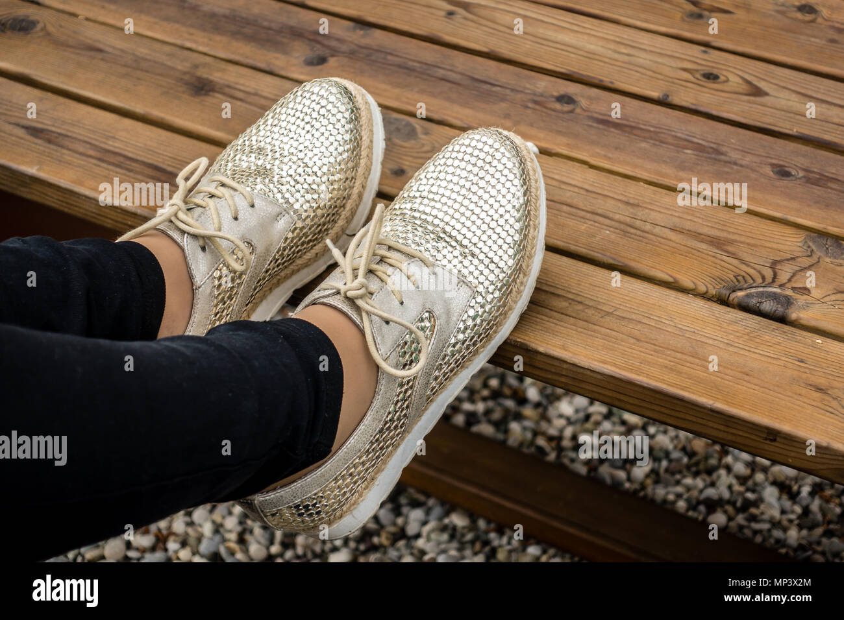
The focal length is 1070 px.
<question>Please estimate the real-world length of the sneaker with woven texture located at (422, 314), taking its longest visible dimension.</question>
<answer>23.6 centimetres</answer>
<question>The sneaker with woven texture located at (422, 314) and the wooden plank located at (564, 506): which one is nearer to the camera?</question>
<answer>the sneaker with woven texture</answer>
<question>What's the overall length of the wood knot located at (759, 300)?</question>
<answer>4.2 centimetres</answer>
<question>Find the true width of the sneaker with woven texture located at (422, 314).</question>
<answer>9.4 centimetres</answer>
